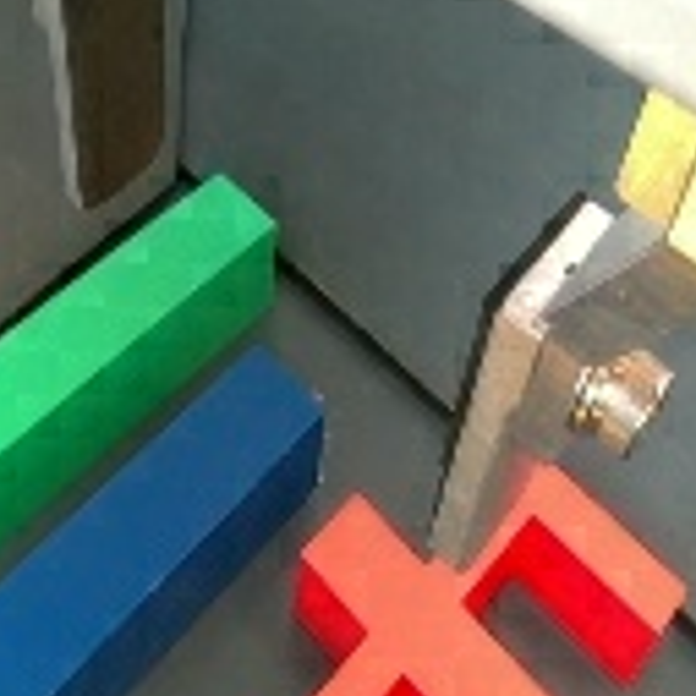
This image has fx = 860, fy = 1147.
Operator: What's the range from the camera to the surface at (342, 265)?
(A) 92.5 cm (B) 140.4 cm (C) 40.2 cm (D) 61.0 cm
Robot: (C)
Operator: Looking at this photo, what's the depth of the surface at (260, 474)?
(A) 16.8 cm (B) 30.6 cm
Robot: (B)
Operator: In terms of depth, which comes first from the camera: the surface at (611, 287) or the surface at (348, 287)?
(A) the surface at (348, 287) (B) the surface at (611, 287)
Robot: (B)
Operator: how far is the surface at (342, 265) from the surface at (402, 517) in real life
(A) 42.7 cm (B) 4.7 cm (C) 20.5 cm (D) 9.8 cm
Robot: (D)
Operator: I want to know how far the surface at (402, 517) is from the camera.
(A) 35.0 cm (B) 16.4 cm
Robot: (A)
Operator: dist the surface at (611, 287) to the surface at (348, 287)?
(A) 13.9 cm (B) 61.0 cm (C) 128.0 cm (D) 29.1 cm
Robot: (D)
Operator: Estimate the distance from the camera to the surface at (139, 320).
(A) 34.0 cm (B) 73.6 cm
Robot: (A)
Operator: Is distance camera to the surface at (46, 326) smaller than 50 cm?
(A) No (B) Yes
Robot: (B)
